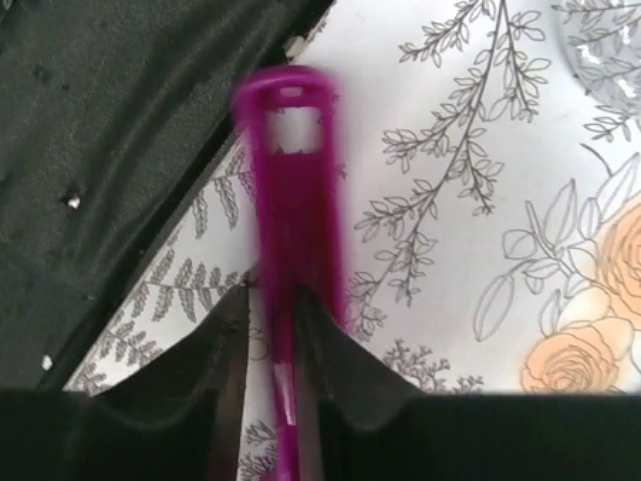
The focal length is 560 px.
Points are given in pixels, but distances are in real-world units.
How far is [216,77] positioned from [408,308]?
0.268 ft

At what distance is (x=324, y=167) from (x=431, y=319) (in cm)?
5.3

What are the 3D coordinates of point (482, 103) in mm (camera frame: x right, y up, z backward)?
(41, 35, -146)

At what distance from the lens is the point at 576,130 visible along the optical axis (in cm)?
14.9

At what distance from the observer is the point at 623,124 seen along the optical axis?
0.489ft

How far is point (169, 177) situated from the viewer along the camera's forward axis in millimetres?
149

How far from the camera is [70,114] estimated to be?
14.3 cm

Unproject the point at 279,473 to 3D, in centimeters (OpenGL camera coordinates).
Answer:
(-1.3, -7.0, -16.9)

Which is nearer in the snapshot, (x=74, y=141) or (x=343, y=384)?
(x=343, y=384)

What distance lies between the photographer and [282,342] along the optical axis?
15.5 centimetres

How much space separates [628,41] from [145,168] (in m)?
0.13

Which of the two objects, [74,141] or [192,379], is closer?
[192,379]

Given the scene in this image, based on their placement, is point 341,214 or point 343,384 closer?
point 343,384

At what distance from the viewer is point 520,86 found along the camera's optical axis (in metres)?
0.14

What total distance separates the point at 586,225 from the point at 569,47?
0.05m

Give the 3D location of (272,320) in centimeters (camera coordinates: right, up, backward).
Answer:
(-1.4, -2.2, -15.4)

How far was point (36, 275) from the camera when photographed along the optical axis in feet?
0.51

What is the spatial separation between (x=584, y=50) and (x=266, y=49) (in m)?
0.08

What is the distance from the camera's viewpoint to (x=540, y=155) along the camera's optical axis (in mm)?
150

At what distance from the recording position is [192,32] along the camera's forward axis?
0.458ft
